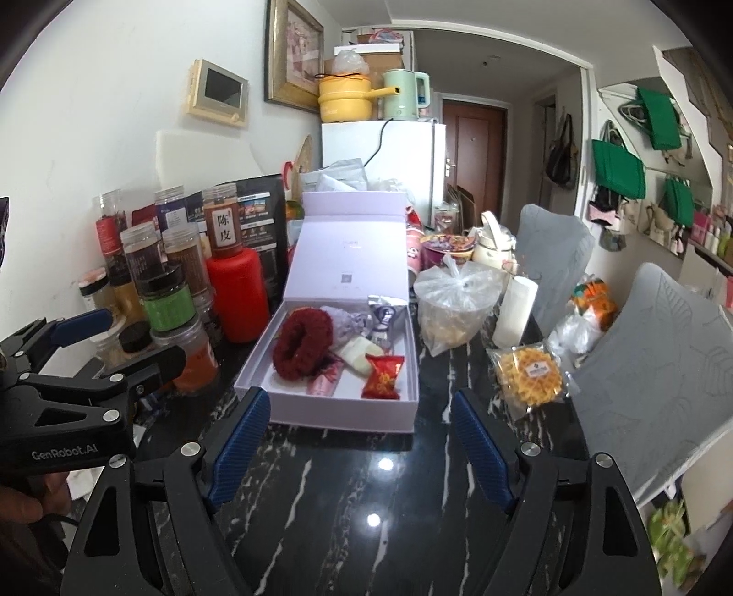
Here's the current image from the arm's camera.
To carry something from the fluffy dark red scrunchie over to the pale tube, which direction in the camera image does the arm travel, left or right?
Right

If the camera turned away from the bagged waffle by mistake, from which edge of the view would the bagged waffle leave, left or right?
Right

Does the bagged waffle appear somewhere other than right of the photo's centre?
No

